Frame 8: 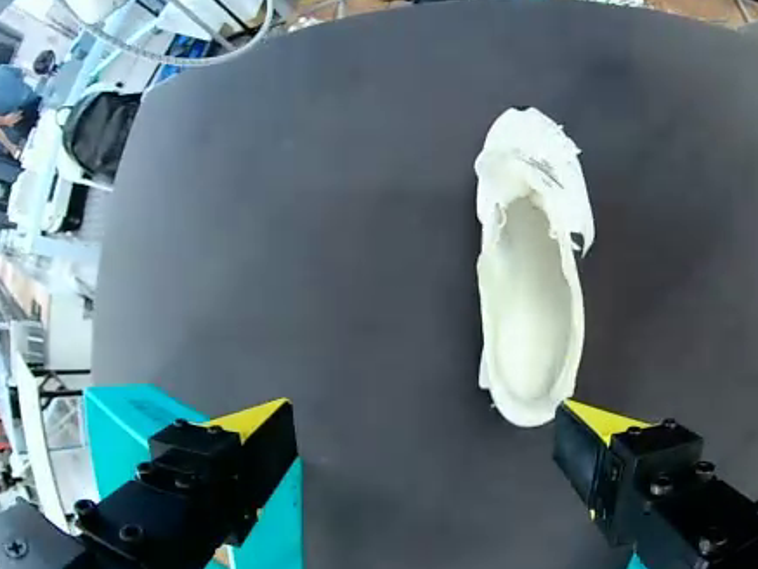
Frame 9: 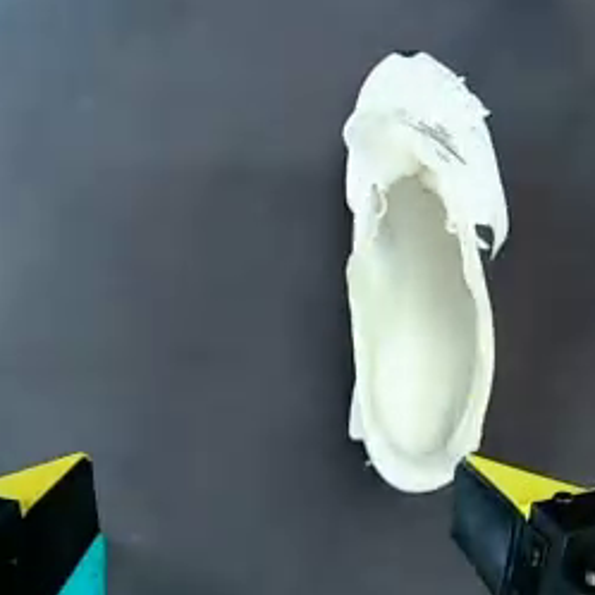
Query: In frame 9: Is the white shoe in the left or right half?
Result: right
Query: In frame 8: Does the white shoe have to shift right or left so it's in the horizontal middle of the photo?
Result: left
